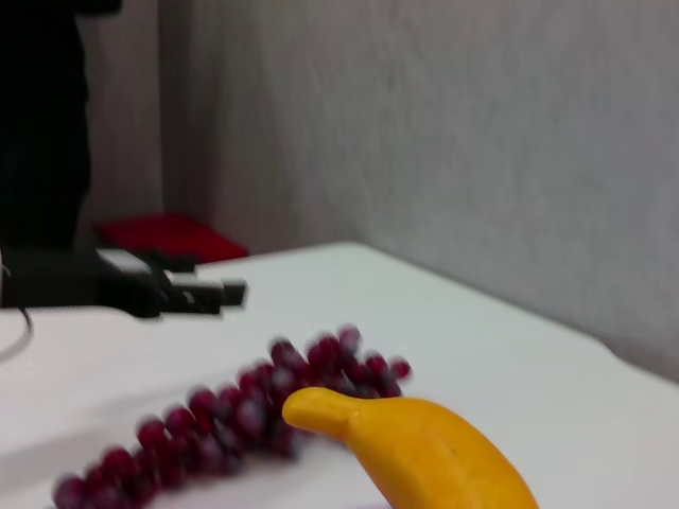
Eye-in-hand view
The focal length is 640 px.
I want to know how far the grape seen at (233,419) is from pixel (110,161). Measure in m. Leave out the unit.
1.236
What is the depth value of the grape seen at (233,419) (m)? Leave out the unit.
0.403
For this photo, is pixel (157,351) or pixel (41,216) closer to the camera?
pixel (157,351)
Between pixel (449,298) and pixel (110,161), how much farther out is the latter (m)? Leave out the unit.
0.750
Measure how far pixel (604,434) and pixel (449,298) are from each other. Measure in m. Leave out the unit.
0.283
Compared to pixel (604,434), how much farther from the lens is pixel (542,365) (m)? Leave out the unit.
0.107
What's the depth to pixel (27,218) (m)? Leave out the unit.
1.143
